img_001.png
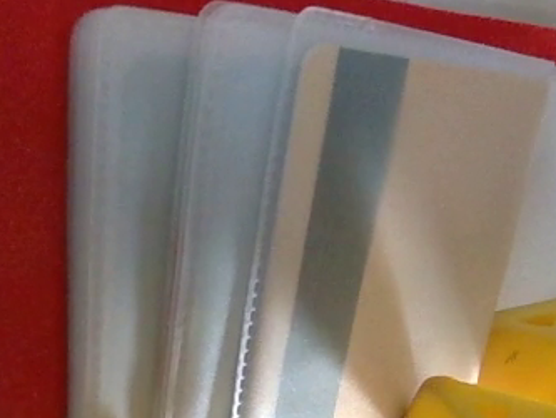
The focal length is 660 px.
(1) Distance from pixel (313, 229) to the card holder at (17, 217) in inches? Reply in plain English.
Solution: The card holder at (17, 217) and pixel (313, 229) sit about 1.4 inches from each other.
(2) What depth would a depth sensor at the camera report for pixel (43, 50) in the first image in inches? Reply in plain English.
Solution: The depth of pixel (43, 50) in the first image is 2.6 inches.
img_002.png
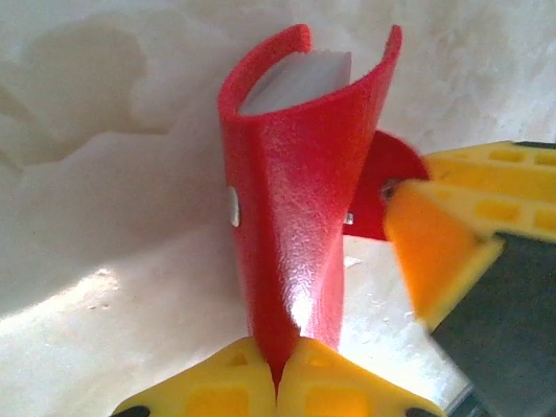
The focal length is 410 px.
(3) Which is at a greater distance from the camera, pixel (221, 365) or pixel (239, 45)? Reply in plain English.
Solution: Comparing pixel (239, 45) and pixel (221, 365), the more distant object is pixel (239, 45).
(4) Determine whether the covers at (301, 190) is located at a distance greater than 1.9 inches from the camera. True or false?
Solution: true
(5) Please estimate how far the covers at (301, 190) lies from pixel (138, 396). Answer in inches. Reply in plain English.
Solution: A string stretched from the covers at (301, 190) to pixel (138, 396) would measure 1.7 inches.
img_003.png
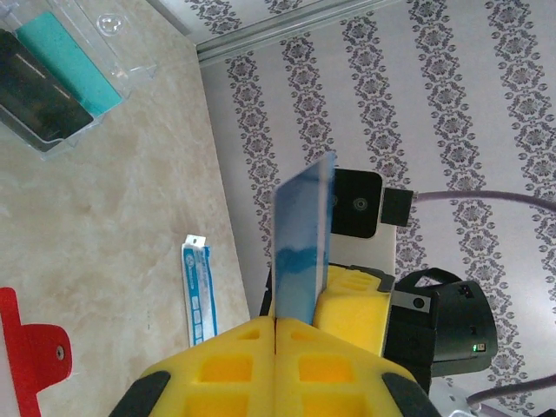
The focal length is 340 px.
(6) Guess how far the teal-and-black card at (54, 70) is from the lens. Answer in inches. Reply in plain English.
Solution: From the viewpoint of this photo, the teal-and-black card at (54, 70) is 10.8 inches away.
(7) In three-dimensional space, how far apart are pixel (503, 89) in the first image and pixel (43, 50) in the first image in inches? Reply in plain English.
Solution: Taking depth into account, pixel (503, 89) in the first image and pixel (43, 50) in the first image are 2.6 inches apart.
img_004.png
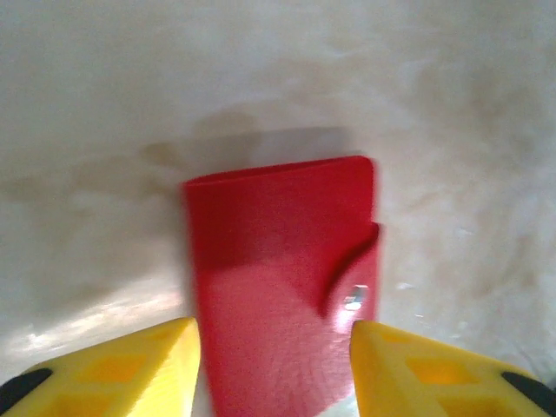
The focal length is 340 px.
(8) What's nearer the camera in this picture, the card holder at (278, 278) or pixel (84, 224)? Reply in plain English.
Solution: Looking at the card holder at (278, 278) and pixel (84, 224), what sits nearer the lens is pixel (84, 224).
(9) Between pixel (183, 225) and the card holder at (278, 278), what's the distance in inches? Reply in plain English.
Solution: As the crow flies, pixel (183, 225) to the card holder at (278, 278) is 1.5 inches.
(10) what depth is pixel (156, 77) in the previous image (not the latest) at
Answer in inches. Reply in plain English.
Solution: The distance between the lens and pixel (156, 77) in the previous image (not the latest) is 21.3 inches.
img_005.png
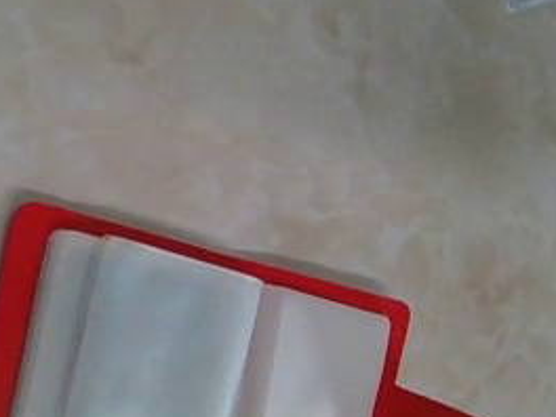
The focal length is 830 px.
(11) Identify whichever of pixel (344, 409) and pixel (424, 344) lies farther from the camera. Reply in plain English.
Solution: Of pixel (344, 409) and pixel (424, 344), the more distant from the viewpoint is pixel (424, 344).
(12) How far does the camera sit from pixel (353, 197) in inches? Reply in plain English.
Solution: Looking through the camera, pixel (353, 197) is about 11.9 inches away.
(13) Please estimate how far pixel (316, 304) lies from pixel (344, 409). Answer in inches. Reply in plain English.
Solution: The real-world distance between pixel (316, 304) and pixel (344, 409) is approximately 1.5 inches.
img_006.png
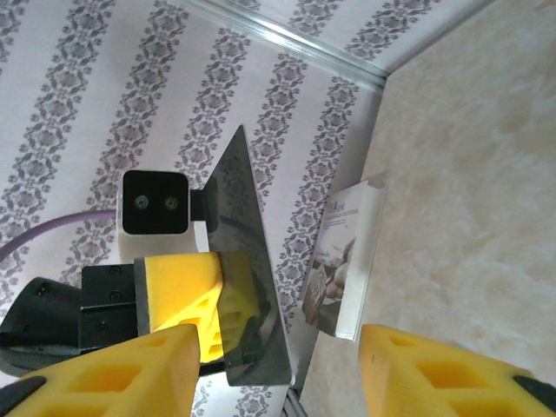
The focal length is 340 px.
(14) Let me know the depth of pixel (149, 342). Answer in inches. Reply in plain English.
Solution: Looking through the camera, pixel (149, 342) is about 3.1 inches away.
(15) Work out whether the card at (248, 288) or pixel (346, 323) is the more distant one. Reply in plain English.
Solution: Between the card at (248, 288) and pixel (346, 323), the object deeper in the scene is pixel (346, 323).
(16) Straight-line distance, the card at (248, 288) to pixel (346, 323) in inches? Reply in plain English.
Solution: The straight-line distance between the card at (248, 288) and pixel (346, 323) is 18.9 inches.
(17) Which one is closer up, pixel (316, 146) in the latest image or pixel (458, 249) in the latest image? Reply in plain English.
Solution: Between pixel (316, 146) in the latest image and pixel (458, 249) in the latest image, the one that comes first in depth is pixel (458, 249) in the latest image.
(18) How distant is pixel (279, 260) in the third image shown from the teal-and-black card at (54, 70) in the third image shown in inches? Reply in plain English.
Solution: The straight-line distance between the teal-and-black card at (54, 70) in the third image shown and pixel (279, 260) in the third image shown is 11.1 inches.
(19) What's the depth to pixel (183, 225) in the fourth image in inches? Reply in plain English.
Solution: Measured from the camera, pixel (183, 225) in the fourth image is 4.4 inches away.
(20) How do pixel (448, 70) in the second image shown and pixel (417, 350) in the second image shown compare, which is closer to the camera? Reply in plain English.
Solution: Between pixel (448, 70) in the second image shown and pixel (417, 350) in the second image shown, the one closer to the camera is pixel (448, 70) in the second image shown.
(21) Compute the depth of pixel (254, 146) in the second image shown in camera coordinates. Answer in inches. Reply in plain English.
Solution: Seen from the camera, pixel (254, 146) in the second image shown lies at a depth of 2.6 inches.
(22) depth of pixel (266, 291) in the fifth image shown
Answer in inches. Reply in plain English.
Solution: The z-distance from the camera to pixel (266, 291) in the fifth image shown is 10.2 inches.
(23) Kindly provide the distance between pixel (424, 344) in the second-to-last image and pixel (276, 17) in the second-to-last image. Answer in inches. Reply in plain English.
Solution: Pixel (276, 17) in the second-to-last image lies at a distance from pixel (424, 344) in the second-to-last image of about 5.5 inches.
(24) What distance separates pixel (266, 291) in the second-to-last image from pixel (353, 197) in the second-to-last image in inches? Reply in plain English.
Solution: Straight-line distance, pixel (266, 291) in the second-to-last image to pixel (353, 197) in the second-to-last image: 2.3 inches.
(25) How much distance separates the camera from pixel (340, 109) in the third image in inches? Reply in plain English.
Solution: Relative to the camera, pixel (340, 109) in the third image sits at a depth of 28.8 inches.
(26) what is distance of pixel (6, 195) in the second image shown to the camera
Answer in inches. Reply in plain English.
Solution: Along the camera's viewing axis, pixel (6, 195) in the second image shown is 3.4 inches out.
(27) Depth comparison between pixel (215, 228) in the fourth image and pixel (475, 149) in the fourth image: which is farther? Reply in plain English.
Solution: For pixel (215, 228) in the fourth image versus pixel (475, 149) in the fourth image, the deeper object is pixel (475, 149) in the fourth image.
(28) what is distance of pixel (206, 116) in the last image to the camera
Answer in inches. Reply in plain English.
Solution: From the look of it, pixel (206, 116) in the last image is 27.9 inches from the camera.
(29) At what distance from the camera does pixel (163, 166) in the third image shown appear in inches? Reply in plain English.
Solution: Pixel (163, 166) in the third image shown lies at roughly 19.9 inches from the camera.
